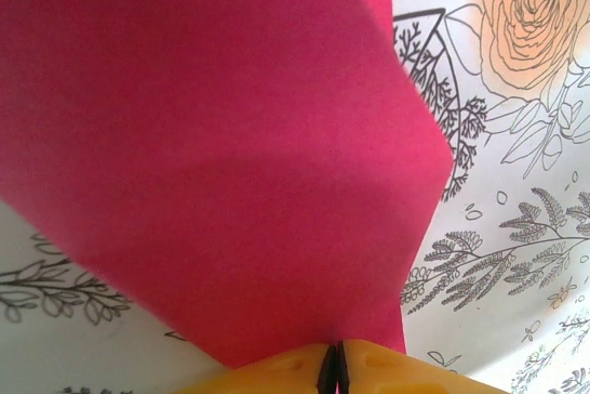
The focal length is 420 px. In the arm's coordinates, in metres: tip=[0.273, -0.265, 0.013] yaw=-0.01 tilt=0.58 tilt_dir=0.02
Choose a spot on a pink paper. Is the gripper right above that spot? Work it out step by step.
Pink paper: pixel (202, 116)
Where the gripper would land: (331, 356)
Error right in the image ≈ -0.022 m
Error up in the image ≈ 0.057 m
Image right, in the arm's axes = (cos(yaw), sin(yaw)) = (cos(-0.01), sin(-0.01)) = (1.000, -0.010)
Image up, in the arm's axes = (-sin(yaw), cos(yaw)) = (0.010, 1.000)
Move = error right × image right + error up × image up = -0.022 × (1.000, -0.010) + 0.057 × (0.010, 1.000) = (-0.021, 0.057) m
Goal = tip + move = (0.273, -0.265) + (-0.021, 0.057) = (0.252, -0.208) m
Length of the move = √((-0.021)² + 0.057²) = 0.061 m
Lined up (within 0.02 m)? 0.061 ≥ 0.02, so no
